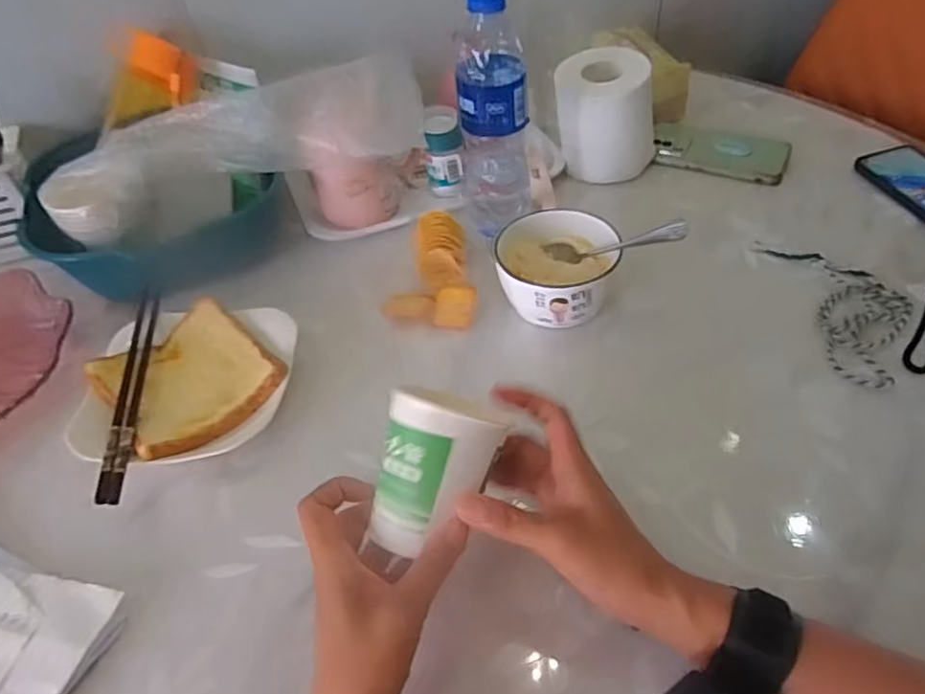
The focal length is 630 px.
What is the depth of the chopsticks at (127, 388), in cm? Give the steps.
Endpoints: (154, 293), (106, 506)
True span ≈ 17.0 cm
Apparent span = √((154 − 106)² + (506 − 293)²) = 218 px
Depth = focal length × true span ÷ apparent span = 630 × 17.0 ÷ 218 = 49.1 cm
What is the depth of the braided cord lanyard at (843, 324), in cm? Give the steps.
Endpoints: (754, 249), (915, 309)
True span ≈ 14.9 cm
Apparent span = √((915 − 754)² + (309 − 249)²) = 172 px
Depth = focal length × true span ÷ apparent span = 630 × 14.9 ÷ 172 = 54.6 cm
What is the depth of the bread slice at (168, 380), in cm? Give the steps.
Endpoints: (85, 380), (290, 380)
True span ≈ 16.3 cm
Apparent span = 290 − 85 = 205 px
Depth = focal length × true span ÷ apparent span = 630 × 16.3 ÷ 205 = 50.1 cm
